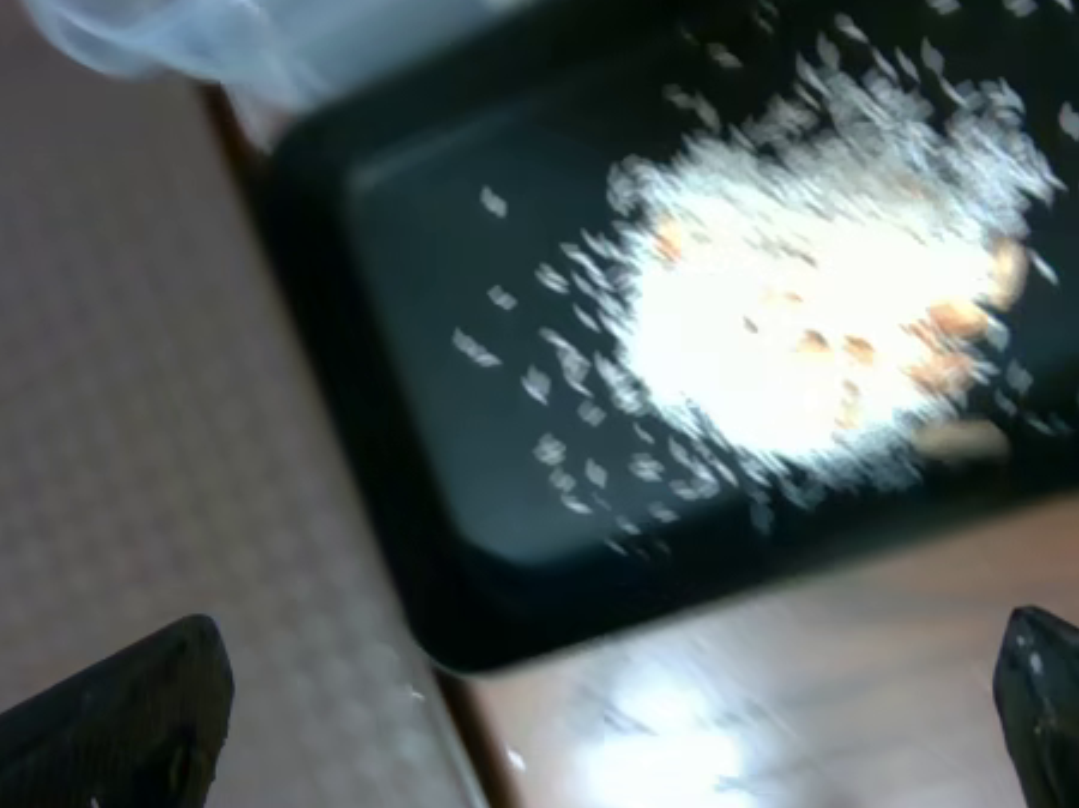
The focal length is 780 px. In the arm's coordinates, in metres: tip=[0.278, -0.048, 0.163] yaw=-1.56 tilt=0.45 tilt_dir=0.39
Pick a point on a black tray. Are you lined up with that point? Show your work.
Black tray: at (516, 116)
Going straight down, the gripper lands at: (688, 493)
Offset right in the image ~ -0.061 m
Offset up in the image ~ 0.130 m
Image right, in the arm's axes = (cos(yaw), sin(yaw)) = (cos(-1.56), sin(-1.56)) = (0.011, -1.000)
Image up, in the arm's axes = (-sin(yaw), cos(yaw)) = (1.000, 0.011)
Move = offset right * image right + offset up * image up = -0.061 * (0.011, -1.000) + 0.130 * (1.000, 0.011) = (0.129, 0.062) m
Goal = tip + move = (0.278, -0.048) + (0.129, 0.062) = (0.407, 0.014) m
Length of the move = sqrt(0.129**2 + 0.062**2) = 0.143 m
Lined up (within 0.02 m)? 0.143 >= 0.02, so no
